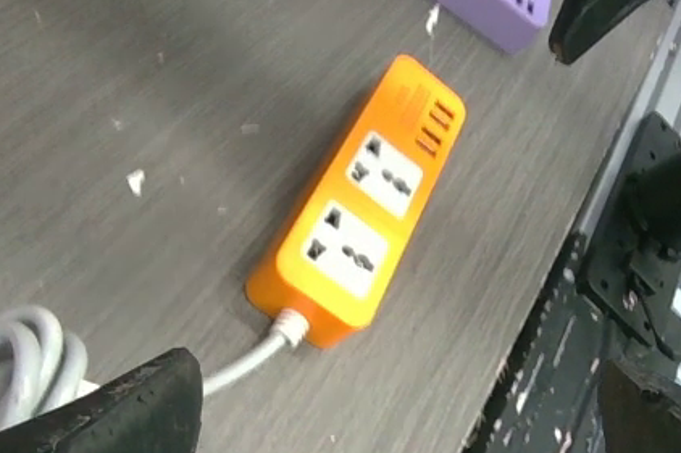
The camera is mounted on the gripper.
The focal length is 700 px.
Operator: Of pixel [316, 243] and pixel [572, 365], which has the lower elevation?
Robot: pixel [572, 365]
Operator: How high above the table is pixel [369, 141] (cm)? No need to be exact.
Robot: ~3 centimetres
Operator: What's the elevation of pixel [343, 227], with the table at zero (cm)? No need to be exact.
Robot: ~3 centimetres
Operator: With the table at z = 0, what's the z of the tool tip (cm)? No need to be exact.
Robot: ~15 centimetres
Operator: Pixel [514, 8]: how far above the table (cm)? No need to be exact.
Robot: ~3 centimetres
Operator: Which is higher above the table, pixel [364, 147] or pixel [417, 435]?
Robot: pixel [364, 147]
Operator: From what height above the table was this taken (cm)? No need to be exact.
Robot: ~27 centimetres
